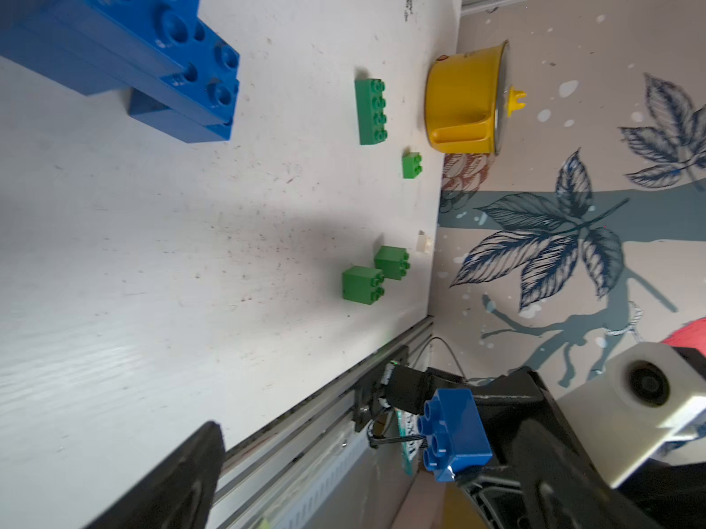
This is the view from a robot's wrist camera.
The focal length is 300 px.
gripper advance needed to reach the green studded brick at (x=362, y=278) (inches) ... 9.5
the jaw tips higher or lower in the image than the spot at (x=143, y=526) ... higher
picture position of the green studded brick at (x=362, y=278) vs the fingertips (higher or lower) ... higher
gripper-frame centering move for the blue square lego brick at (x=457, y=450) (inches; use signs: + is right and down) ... (1.7, 2.0)
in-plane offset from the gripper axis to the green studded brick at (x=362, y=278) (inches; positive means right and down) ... (-0.2, 3.3)
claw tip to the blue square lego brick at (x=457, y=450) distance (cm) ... 7.0
